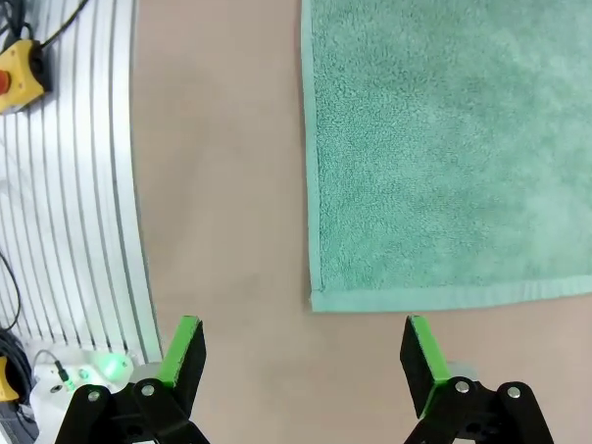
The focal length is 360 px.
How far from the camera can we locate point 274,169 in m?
0.238

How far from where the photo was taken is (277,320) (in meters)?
0.260

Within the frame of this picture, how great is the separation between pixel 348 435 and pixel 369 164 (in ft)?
0.782

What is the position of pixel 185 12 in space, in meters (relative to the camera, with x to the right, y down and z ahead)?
(-0.079, -0.152, 0.217)

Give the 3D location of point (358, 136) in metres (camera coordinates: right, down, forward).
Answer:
(0.041, -0.057, 0.229)

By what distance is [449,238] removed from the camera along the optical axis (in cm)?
23.9

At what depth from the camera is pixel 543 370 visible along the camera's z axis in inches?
10.11

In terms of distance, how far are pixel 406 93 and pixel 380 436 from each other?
290 mm

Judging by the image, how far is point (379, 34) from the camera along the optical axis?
21.4cm

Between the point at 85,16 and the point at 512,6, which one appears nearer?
the point at 512,6

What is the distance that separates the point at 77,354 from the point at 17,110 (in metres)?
0.368

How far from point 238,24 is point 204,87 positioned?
5.1 cm

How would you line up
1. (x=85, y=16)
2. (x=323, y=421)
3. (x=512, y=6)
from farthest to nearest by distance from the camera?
1. (x=85, y=16)
2. (x=323, y=421)
3. (x=512, y=6)

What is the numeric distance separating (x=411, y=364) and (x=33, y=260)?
53.4 centimetres

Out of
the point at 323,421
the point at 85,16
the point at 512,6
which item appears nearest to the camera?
the point at 512,6

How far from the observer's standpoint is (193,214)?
0.248 m

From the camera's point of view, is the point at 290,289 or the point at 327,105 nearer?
the point at 327,105

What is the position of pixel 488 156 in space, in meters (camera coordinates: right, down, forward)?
(0.137, -0.047, 0.225)

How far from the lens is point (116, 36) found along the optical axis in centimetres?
35.5

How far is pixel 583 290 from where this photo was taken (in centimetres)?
23.8

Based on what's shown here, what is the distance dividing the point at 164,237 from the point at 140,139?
7.5 centimetres

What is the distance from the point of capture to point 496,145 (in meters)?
0.223

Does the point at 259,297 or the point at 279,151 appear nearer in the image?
the point at 279,151
